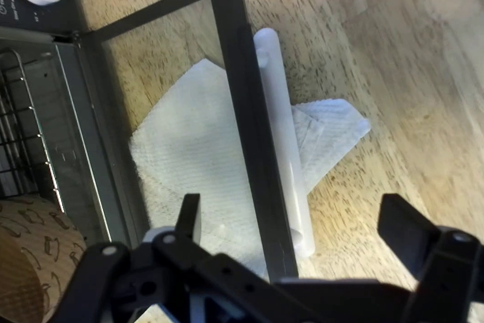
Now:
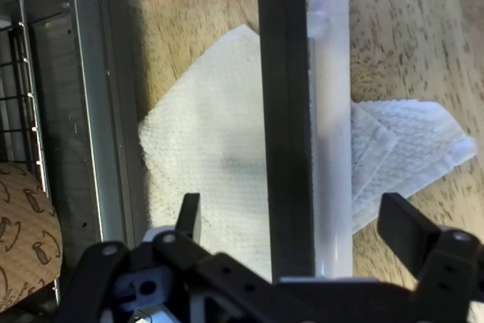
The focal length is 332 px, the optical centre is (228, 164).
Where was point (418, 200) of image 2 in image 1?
[343, 164]
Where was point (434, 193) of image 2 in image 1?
[351, 158]
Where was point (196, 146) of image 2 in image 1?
[180, 154]
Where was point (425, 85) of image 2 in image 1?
[334, 88]
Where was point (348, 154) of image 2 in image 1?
[295, 141]
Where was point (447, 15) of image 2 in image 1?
[340, 42]
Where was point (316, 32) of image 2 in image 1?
[263, 63]
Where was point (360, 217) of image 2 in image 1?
[309, 183]
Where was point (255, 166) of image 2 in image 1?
[230, 161]
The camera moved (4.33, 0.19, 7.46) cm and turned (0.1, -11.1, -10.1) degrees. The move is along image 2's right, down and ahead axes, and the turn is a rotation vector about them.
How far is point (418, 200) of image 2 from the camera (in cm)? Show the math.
Same point in image 1: (343, 164)
Lens distortion: small
Without the rotation = (343, 164) rotated by (-0.1, 11.1, 10.1) degrees = (419, 193)
Shift in y = 193 - 200 = -7 px, too small to triangulate
Depth ~ 20.3 cm
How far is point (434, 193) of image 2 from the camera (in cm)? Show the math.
Same point in image 1: (351, 158)
Lens distortion: small
Without the rotation = (351, 158) rotated by (-0.1, 11.1, 10.1) degrees = (430, 188)
Shift in y = 188 - 193 = -5 px, too small to triangulate
Depth ~ 19.8 cm
